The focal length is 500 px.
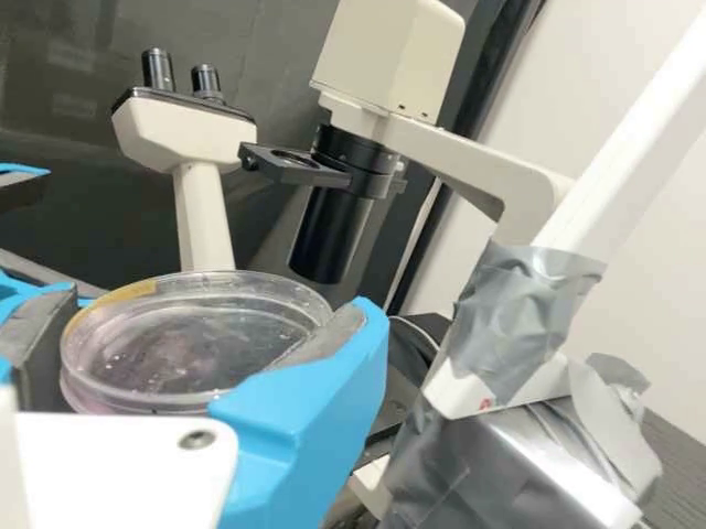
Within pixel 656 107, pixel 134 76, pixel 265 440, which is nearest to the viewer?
pixel 265 440

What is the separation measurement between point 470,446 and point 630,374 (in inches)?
6.53

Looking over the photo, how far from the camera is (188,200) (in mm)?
436

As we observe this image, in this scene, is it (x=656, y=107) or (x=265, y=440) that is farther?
(x=656, y=107)

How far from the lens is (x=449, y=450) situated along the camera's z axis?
266mm

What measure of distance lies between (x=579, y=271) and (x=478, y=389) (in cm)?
7.7

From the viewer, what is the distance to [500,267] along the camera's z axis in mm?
257

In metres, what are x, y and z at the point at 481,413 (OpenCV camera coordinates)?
(0.066, 0.077, 0.257)

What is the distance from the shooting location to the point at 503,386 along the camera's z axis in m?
0.254

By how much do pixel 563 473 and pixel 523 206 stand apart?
133 millimetres

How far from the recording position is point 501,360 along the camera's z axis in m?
0.248

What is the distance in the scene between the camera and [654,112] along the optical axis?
228 millimetres

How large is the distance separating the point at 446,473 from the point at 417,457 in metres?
0.018

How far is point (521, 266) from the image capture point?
0.813ft

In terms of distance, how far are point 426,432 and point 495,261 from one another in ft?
0.329

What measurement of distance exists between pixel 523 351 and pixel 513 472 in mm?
58

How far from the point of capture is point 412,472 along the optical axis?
0.923ft

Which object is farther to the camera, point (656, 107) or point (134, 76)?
point (134, 76)

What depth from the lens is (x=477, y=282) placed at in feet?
0.888

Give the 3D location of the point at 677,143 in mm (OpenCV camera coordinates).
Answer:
(156, -58, 239)

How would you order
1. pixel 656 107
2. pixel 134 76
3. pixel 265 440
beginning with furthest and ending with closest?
pixel 134 76, pixel 656 107, pixel 265 440

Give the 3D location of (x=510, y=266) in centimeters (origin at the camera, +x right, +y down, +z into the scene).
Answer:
(8.0, 0.1, 25.3)
